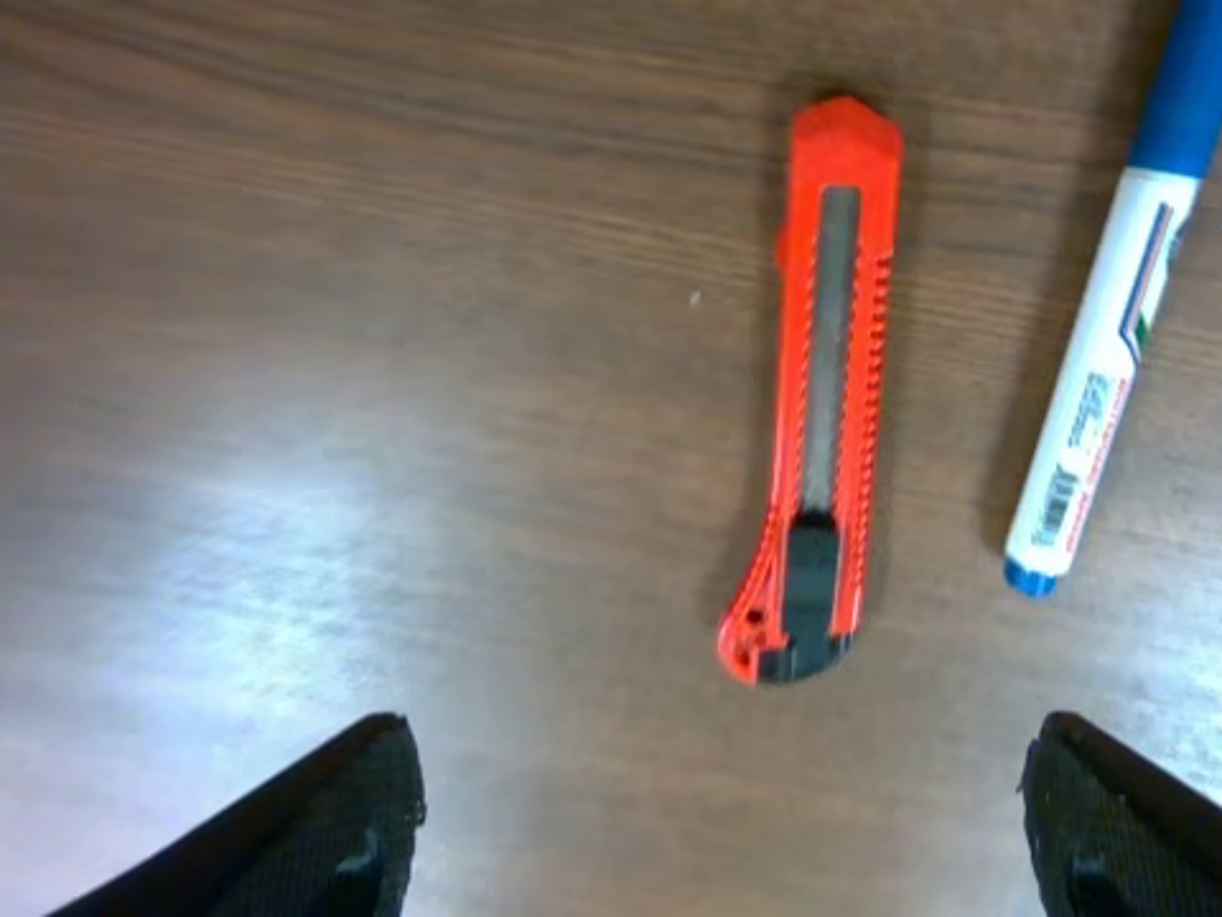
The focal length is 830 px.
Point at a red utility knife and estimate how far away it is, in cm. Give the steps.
Position in the image: (790, 625)
Edges: (782, 680), (865, 108)
Apparent span = sqrt((865 - 782)^2 + (680 - 108)^2) = 578 px
Physical span: about 14.3 cm
Distance = focal length * physical span / apparent span = 830 * 14.3 / 578 = 20.5 cm
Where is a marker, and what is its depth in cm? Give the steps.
Position in the image: (1169, 161)
Edges: (1089, 280), (1159, 303)
Apparent span = sqrt((1159 - 1089)^2 + (303 - 280)^2) = 74 px
Physical span: about 1.5 cm
Distance = focal length * physical span / apparent span = 830 * 1.5 / 74 = 16.8 cm
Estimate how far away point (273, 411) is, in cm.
22.2
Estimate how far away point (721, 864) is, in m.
0.265
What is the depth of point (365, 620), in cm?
24.5
